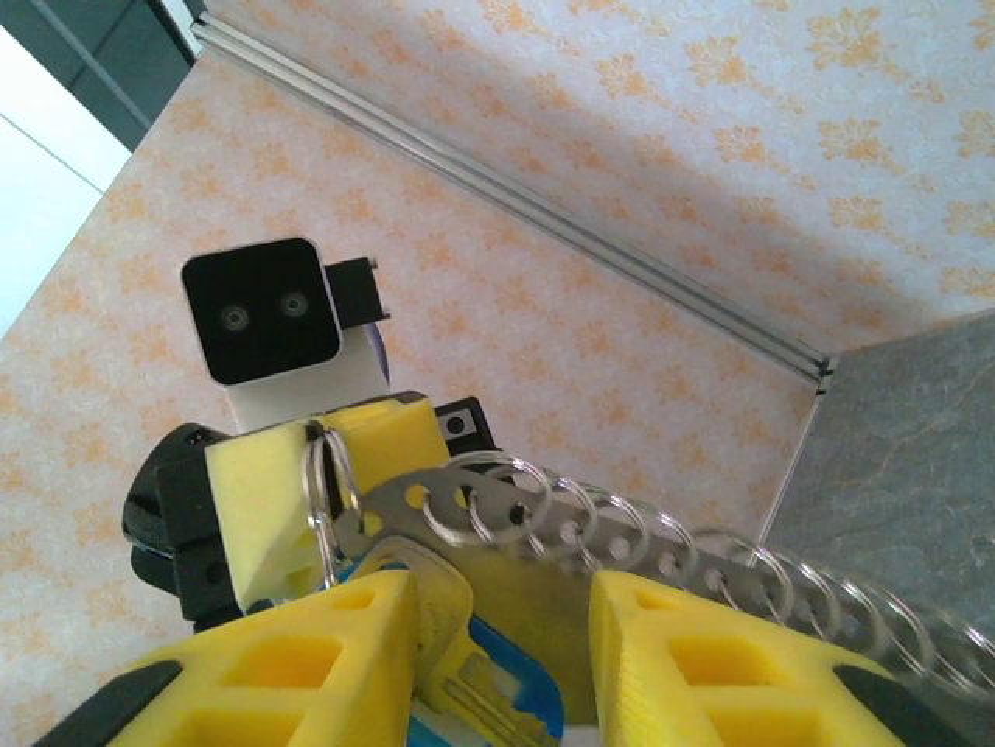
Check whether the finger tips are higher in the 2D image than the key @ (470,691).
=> yes
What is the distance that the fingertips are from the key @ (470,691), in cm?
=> 1.7 centimetres
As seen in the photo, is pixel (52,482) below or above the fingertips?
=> above
